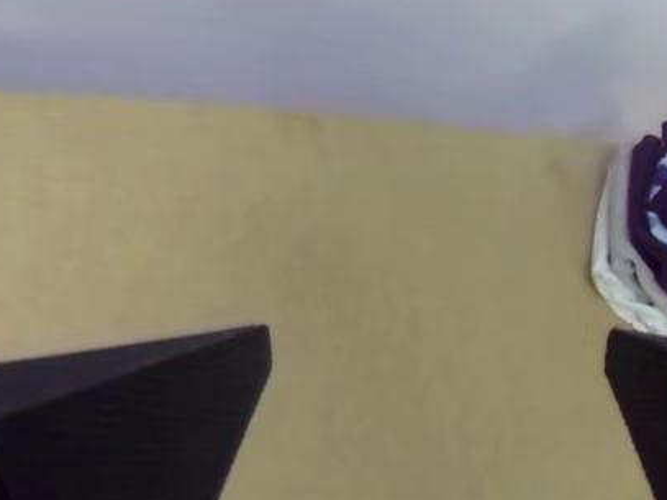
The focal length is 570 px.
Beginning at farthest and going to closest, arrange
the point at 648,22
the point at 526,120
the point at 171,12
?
the point at 526,120 → the point at 648,22 → the point at 171,12

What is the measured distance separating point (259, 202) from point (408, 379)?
16.9 cm

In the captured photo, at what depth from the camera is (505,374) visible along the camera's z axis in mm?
448

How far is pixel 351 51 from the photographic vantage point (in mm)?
584

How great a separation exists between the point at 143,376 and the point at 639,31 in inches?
30.68

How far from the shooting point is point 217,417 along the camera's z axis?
0.091 metres

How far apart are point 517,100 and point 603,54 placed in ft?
0.467

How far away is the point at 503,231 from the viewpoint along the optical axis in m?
0.517

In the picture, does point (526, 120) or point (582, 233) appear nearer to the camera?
point (582, 233)

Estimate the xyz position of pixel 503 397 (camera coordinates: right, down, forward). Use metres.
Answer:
(0.135, 0.123, 0.436)

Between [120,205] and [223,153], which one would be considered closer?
[120,205]

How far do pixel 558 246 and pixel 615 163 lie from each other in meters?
0.187

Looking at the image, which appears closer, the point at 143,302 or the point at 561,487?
the point at 143,302

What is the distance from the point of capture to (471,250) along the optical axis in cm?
48.7

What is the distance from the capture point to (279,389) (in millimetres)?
363

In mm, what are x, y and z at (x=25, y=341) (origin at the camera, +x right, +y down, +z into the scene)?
(-187, 57, 302)

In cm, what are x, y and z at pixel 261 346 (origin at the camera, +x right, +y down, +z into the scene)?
(-1.4, 1.9, 10.8)

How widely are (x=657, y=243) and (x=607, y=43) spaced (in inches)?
13.09

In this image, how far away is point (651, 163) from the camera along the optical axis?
0.532m

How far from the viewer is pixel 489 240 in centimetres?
50.3

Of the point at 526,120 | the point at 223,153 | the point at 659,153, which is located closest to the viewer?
the point at 223,153

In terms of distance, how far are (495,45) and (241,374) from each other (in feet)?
2.047

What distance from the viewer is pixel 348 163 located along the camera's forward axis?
468 mm
